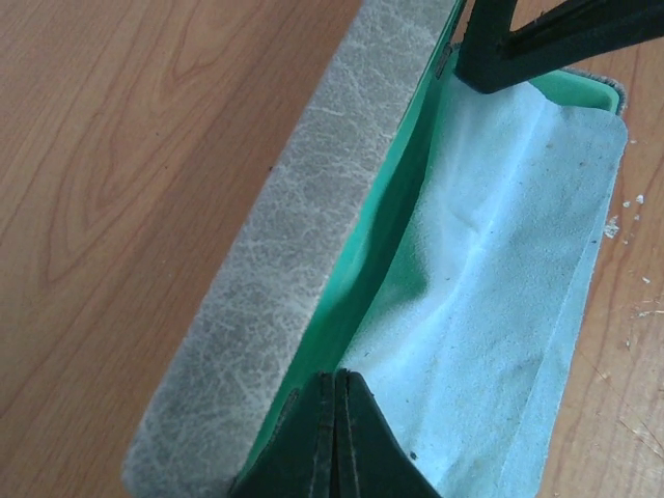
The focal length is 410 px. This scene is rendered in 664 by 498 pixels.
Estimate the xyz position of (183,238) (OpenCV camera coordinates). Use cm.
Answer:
(-5.6, -0.5, 15.7)

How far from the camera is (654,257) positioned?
0.14 m

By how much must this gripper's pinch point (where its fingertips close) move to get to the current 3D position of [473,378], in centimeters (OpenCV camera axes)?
(4.2, 0.4, 2.7)

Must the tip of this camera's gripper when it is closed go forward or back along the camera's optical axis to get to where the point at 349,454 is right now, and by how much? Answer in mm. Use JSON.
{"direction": "back", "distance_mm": 35}

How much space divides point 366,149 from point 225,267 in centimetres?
3.4

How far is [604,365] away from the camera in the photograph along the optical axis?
0.436ft

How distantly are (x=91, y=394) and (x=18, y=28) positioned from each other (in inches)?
7.07

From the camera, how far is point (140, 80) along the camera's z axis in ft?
0.59

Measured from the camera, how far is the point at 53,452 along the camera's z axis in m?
0.14

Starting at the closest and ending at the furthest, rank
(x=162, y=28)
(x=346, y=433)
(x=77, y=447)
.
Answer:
(x=346, y=433), (x=77, y=447), (x=162, y=28)

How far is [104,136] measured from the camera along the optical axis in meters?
0.17

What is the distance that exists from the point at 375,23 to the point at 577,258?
0.323ft

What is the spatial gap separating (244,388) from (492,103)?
129 millimetres

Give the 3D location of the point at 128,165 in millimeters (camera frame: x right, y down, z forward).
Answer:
(-84, -35, 168)

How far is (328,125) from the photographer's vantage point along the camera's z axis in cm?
7.7

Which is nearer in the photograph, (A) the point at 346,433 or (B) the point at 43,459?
(A) the point at 346,433

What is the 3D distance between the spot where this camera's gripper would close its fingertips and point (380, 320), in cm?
3.4

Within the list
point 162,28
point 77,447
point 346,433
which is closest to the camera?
point 346,433

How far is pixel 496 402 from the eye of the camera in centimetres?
11.9

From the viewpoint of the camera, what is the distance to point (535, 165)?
0.14 meters

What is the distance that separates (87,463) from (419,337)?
0.12 meters

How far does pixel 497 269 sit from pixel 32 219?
0.18 meters

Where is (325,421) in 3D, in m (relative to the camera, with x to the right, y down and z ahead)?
(-0.001, 0.030, 0.071)

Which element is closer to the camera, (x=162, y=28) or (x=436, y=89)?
(x=436, y=89)

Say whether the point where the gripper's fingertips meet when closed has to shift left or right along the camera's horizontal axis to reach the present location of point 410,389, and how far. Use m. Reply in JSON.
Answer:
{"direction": "right", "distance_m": 0.023}

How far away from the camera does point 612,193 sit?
15.0 cm

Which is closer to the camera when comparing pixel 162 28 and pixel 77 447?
pixel 77 447
